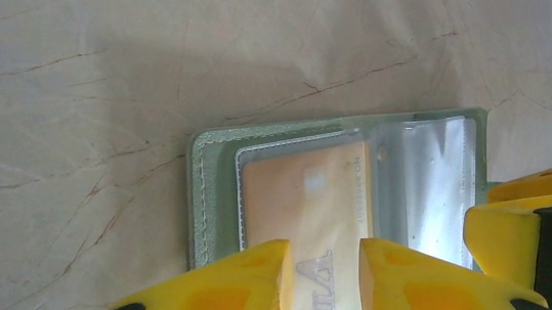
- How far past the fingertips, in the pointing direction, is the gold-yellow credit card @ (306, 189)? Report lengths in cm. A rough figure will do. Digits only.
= 4
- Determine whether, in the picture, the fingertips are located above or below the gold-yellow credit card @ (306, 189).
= below
